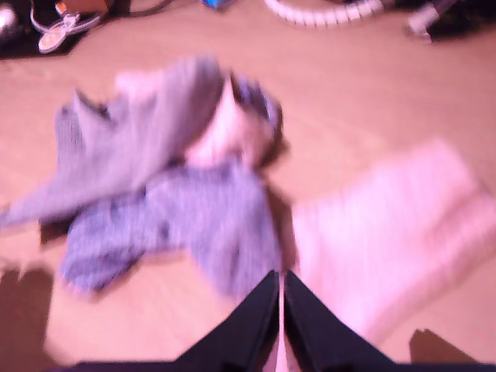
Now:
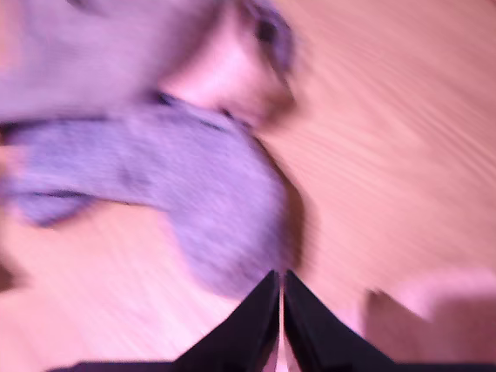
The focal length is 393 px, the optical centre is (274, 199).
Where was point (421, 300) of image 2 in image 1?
[417, 250]
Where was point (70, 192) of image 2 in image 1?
[108, 249]
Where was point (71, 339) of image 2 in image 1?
out of view
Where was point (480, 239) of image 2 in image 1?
[449, 190]
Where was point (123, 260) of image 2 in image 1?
[159, 297]
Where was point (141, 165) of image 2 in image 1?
[162, 214]
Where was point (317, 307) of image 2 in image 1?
on the gripper
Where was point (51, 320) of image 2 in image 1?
hidden
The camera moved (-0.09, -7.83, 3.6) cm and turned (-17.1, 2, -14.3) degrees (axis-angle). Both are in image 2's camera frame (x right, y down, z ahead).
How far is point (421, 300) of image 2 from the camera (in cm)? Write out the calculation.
Match in image 1: (417, 250)
Lens distortion: small
Corrected for the turn = (417, 250) rotated by (17.1, -2, 14.3) degrees = (399, 165)
Shift in y = 165 - 300 = -135 px
Pixels from centre = 165 - 199 = -34 px
Depth = (focal length · move down - pixels from centre · move ahead) / shift = (393 · (-7.83) - (-34) · 3.6) / (-135) = (-3077.19 - (-122.4)) / (-135) = -2954.79 / (-135) = 21.9 cm
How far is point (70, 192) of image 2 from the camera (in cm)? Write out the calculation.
Match in image 1: (108, 249)
Lens distortion: small
Corrected for the turn = (108, 249) rotated by (17.1, -2, 14.3) degrees = (95, 85)
Shift in y = 85 - 192 = -107 px
Pixels from centre = 85 - 199 = -114 px
Depth = (focal length · move down - pixels from centre · move ahead) / shift = (393 · (-7.83) - (-114) · 3.6) / (-107) = (-3077.19 - (-410.4)) / (-107) = -2666.79 / (-107) = 24.9 cm
